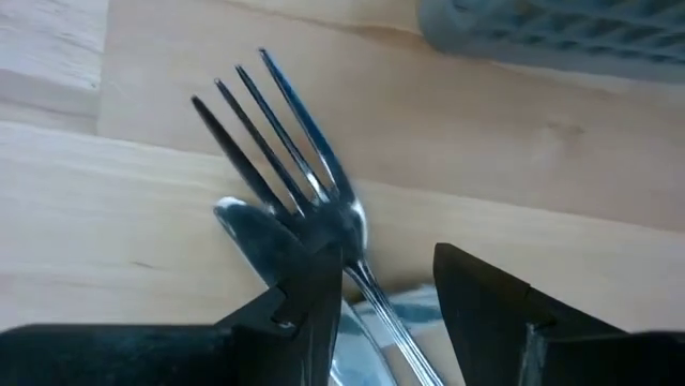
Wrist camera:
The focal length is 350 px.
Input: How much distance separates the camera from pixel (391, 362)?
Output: I'd estimate 127 mm.
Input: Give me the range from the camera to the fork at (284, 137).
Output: Somewhere near 113 mm.
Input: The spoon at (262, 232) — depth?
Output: Somewhere near 112 mm.
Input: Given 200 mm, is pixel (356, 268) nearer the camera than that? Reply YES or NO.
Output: YES
